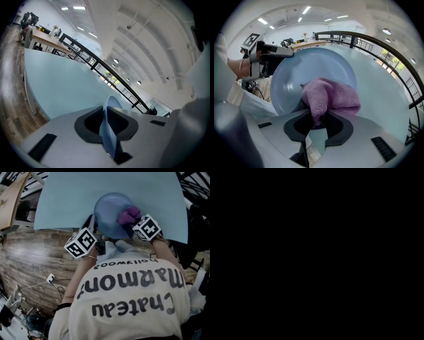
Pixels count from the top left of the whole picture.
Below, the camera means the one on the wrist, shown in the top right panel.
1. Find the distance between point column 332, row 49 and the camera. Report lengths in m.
0.452 m
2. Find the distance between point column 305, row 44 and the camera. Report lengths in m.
0.875 m
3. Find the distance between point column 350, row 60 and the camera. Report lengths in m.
0.306 m
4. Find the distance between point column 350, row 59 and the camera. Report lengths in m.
0.310 m
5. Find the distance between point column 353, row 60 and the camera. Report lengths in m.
0.305 m
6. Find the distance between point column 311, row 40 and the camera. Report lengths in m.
1.276 m
